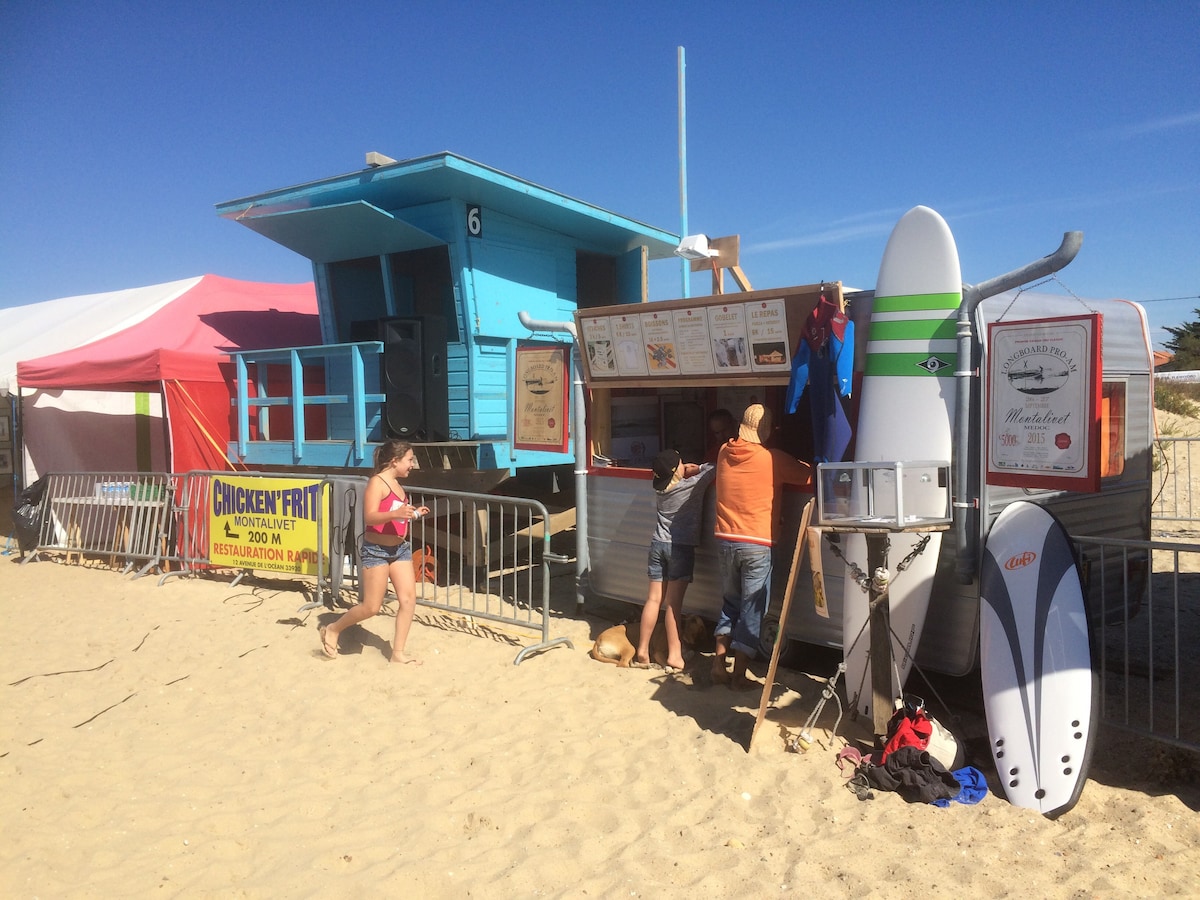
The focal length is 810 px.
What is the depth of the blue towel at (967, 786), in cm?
385.4
